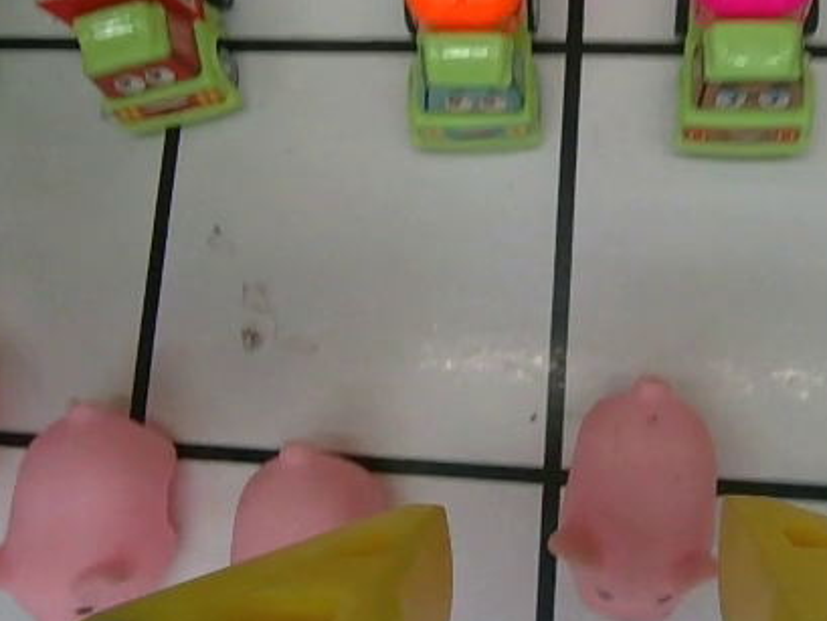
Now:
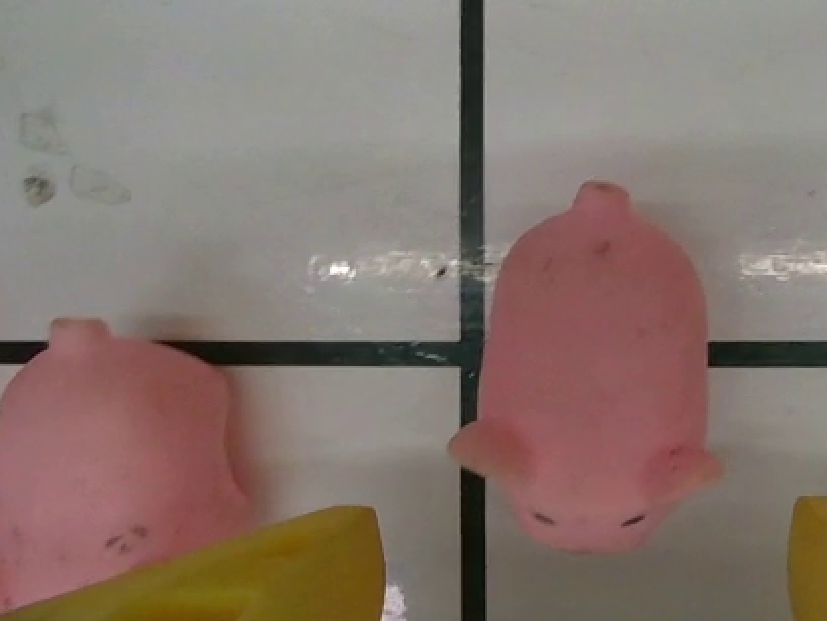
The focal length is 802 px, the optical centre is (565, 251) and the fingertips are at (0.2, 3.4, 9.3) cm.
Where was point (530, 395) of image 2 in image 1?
[602, 514]
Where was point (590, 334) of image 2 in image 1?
[642, 476]
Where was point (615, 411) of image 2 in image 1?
[656, 528]
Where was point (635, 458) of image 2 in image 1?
[668, 559]
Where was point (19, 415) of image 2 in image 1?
[259, 506]
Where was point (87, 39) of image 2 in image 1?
[294, 237]
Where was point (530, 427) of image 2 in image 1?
[601, 535]
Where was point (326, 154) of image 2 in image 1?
[458, 330]
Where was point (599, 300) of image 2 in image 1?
[649, 454]
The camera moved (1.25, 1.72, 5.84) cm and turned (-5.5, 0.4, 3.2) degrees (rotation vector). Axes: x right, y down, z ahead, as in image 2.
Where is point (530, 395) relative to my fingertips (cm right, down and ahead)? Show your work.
In image 1: (602, 514)
Lens distortion: small
With the camera's turn undone = (602, 514) rotated by (5.5, -0.4, -3.2) degrees = (608, 429)
Disparity in x = 608 - 530 = 78 px
Pixels from centre = 608 - 565 = 43 px
Depth = (focal length · move right - pixels from centre · move ahead) / disparity = (802 · 1.25 - 43 · 5.84) / 78 = (1002.5 - 251.12) / 78 = 751.38 / 78 = 9.6 cm
Right of the camera = (x - centre x) · depth / focal length = (530 - 565) · 9.6 / 802 = -0.4 cm
Down from the camera = (y - centre y) · depth / focal length = (395 - 251) · 9.6 / 802 = 1.7 cm
Offset = (right, down, depth) - fingertips = (-0.4, 1.7, 9.6) - (0.2, 3.4, 9.3) = (-0.6, -1.7, 0.3) cm
Between the fingers? maybe
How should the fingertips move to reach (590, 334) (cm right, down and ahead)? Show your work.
In image 1: (642, 476)
Lens distortion: small
With the camera's turn undone = (642, 476) rotated by (5.5, -0.4, -3.2) degrees = (645, 390)
Disparity in y = 390 - 334 = 56 px
Pixels from centre = 390 - 251 = 139 px
Depth = (focal length · move down - pixels from centre · move ahead) / disparity = (802 · 1.72 - 139 · 5.84) / 56 = (1379.44 - 811.76) / 56 = 567.68 / 56 = 10.1 cm
Right of the camera = (x - centre x) · depth / focal length = (590 - 565) · 10.1 / 802 = 0.3 cm
Down from the camera = (y - centre y) · depth / focal length = (334 - 251) · 10.1 / 802 = 1.0 cm
Offset = (right, down, depth) - fingertips = (0.3, 1.0, 10.1) - (0.2, 3.4, 9.3) = (0.1, -2.4, 0.8) cm
Between the fingers? no
